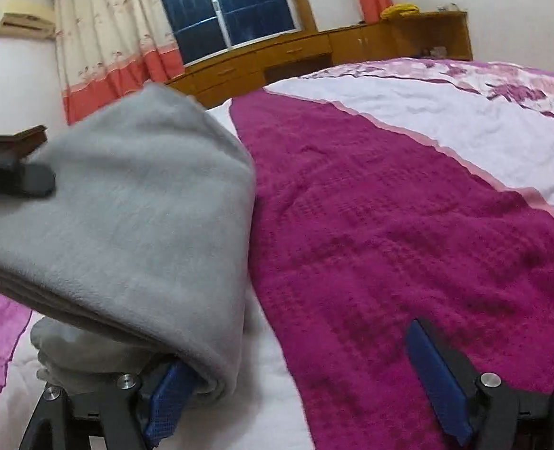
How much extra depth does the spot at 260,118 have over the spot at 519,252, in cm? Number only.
49.8
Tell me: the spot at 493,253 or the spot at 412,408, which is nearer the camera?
spot at 412,408
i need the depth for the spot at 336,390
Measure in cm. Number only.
9.8
